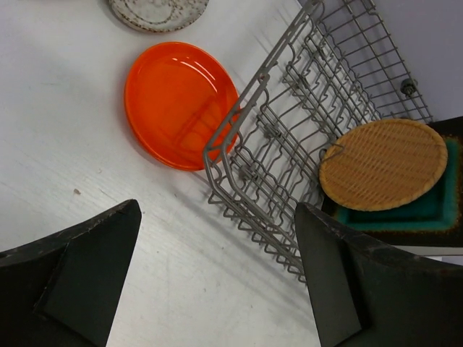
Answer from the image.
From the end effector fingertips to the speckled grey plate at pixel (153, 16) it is 11.7 inches.
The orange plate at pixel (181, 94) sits 9.1 inches from the gripper's fingertips.
